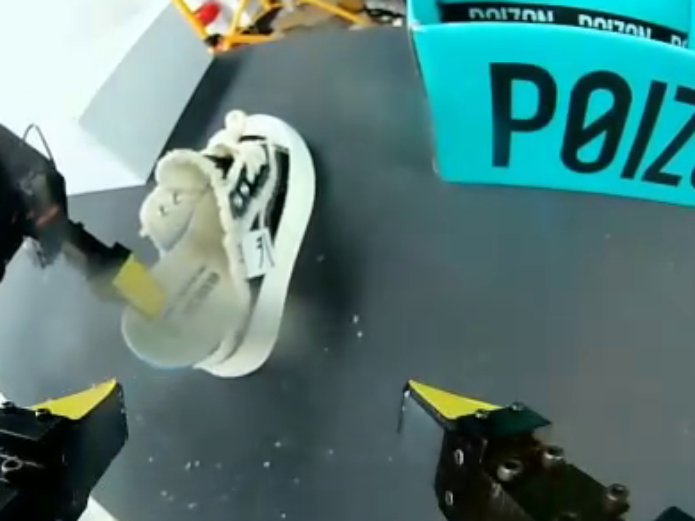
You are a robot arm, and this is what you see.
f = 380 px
the surface at 248,357 depth:
10.9 inches
sensor-to-surface at 79,125 distance:
13.6 inches
the surface at 47,347 to the surface at 489,241 depth separation:
3.5 inches
the surface at 330,204 depth:
13.8 inches
point-to-point distance the surface at 155,370–the surface at 330,204:
9.2 inches
